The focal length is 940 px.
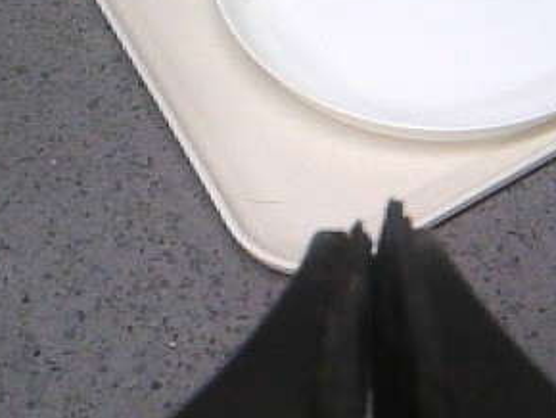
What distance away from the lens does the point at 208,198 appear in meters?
0.34

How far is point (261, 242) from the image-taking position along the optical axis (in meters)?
0.33

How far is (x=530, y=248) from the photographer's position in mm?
317

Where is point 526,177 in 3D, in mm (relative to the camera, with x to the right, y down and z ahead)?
(88, -11, 331)

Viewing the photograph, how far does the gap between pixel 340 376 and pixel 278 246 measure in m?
0.24

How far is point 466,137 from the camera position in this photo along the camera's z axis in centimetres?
33.0

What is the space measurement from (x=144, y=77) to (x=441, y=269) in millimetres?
261

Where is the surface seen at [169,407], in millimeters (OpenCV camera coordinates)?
(-33, 61, 310)

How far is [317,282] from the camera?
0.11 metres

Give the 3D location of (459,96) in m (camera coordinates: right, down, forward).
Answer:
(0.067, -0.041, 0.344)

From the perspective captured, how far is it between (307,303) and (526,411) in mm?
28

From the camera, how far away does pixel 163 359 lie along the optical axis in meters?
0.31

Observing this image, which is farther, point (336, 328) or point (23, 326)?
point (23, 326)

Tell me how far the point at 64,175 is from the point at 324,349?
274mm

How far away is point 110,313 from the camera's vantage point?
1.055 feet

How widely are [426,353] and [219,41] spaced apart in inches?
11.70

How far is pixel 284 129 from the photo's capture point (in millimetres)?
349

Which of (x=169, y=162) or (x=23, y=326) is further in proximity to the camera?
(x=169, y=162)

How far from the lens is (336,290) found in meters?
0.10

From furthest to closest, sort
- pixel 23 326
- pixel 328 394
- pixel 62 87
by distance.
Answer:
1. pixel 62 87
2. pixel 23 326
3. pixel 328 394

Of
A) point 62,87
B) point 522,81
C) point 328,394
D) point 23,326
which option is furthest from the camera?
point 62,87

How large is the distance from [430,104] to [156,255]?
0.366 feet

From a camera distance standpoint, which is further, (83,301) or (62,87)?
(62,87)
